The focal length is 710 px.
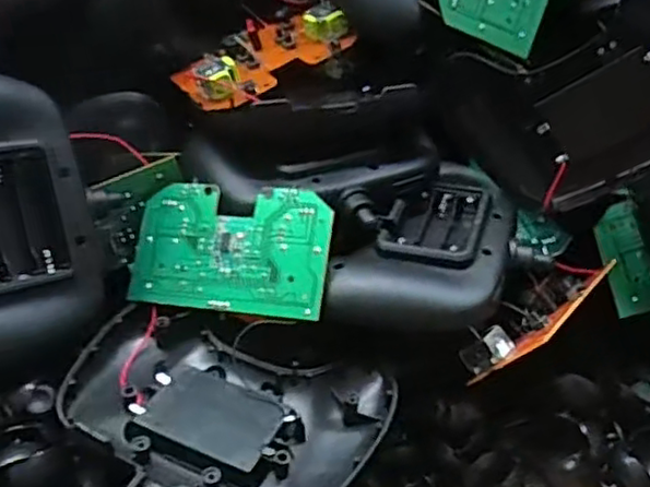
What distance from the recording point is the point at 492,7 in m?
0.360

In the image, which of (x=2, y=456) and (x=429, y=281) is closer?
(x=2, y=456)

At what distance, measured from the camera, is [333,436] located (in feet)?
0.918

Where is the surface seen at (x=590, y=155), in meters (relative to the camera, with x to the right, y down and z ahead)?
(0.124, -0.041, 0.326)

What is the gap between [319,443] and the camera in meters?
0.277

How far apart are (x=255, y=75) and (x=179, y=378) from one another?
15.5cm

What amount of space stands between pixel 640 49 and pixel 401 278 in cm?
14.0

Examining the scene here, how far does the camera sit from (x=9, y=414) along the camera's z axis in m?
0.281

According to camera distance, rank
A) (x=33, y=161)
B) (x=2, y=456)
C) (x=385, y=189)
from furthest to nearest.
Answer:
(x=385, y=189) → (x=33, y=161) → (x=2, y=456)

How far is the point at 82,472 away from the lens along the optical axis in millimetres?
275

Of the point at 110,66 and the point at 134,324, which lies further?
the point at 110,66

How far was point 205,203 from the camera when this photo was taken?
0.317 metres

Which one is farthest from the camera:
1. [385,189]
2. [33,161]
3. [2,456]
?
[385,189]

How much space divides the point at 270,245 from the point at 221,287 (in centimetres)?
2.8

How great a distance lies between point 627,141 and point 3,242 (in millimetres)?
271

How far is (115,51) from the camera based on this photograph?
1.166ft

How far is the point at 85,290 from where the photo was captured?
0.305 meters

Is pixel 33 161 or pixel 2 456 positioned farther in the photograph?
pixel 33 161

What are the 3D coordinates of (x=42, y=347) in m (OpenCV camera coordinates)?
(-0.115, 0.042, 0.290)

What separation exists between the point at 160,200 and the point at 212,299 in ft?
0.180

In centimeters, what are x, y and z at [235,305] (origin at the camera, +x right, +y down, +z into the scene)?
(-3.8, 2.6, 30.1)

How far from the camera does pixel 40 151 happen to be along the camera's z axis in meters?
0.294

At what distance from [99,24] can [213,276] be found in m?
0.141
